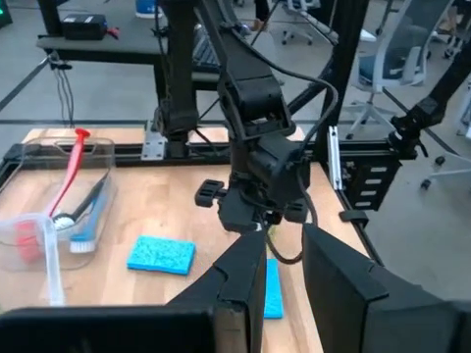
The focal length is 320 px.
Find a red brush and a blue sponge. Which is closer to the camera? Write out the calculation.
Red brush: at (26, 236), depth ≈ 43.0 cm
Blue sponge: at (160, 254), depth ≈ 54.0 cm
Depths: 43.0 < 54.0
Closer to the camera: red brush
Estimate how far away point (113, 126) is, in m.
2.37
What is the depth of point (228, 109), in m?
0.40
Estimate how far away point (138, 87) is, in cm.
289.9
